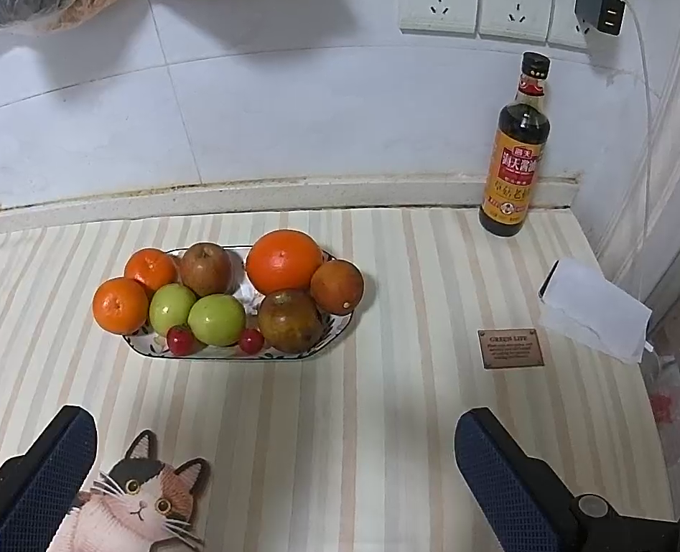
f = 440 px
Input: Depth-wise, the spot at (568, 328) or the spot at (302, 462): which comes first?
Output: the spot at (302, 462)
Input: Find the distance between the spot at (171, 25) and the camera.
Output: around 40.3 cm
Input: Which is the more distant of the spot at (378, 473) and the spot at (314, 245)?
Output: the spot at (314, 245)
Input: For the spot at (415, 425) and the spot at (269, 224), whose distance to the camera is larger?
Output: the spot at (269, 224)
